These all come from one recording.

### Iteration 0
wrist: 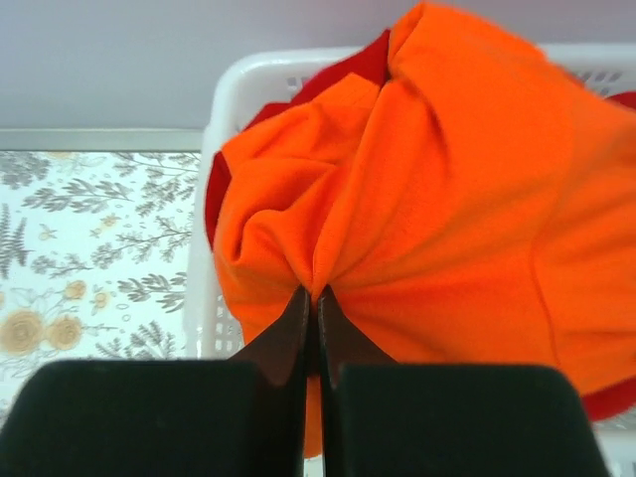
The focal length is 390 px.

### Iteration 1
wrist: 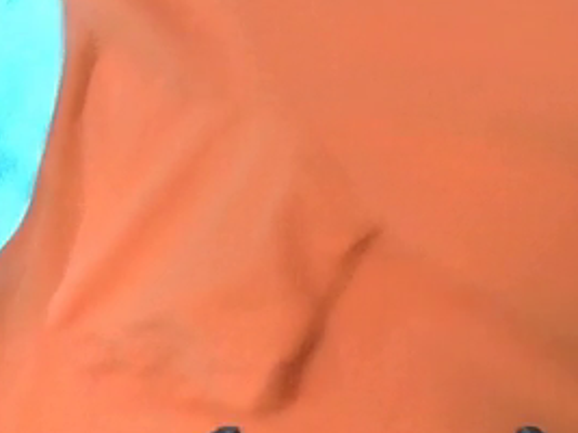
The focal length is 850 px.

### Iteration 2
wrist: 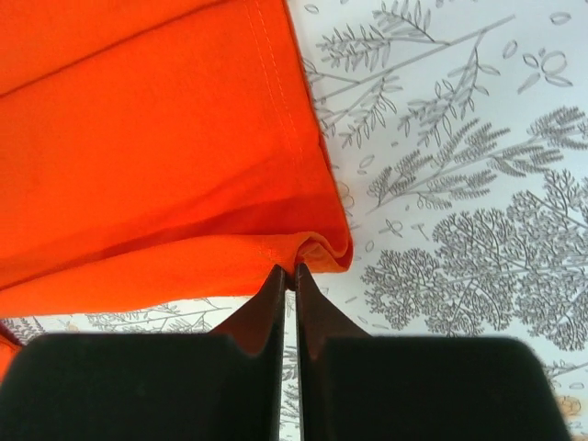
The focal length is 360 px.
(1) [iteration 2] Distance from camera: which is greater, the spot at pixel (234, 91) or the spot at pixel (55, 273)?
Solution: Of the pair the spot at pixel (234, 91) and the spot at pixel (55, 273), the one farther out is the spot at pixel (55, 273).
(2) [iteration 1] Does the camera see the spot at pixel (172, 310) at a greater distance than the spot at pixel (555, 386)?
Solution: Yes.
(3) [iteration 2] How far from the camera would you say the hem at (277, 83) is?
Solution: From the lens, the hem at (277, 83) is about 0.176m away.
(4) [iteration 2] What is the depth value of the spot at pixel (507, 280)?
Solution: The picture puts the spot at pixel (507, 280) at a depth of 0.192m.
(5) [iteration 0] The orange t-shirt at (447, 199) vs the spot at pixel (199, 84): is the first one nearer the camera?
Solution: Yes.
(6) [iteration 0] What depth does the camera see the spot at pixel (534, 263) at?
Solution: From where the picture was taken, the spot at pixel (534, 263) is about 0.167m away.
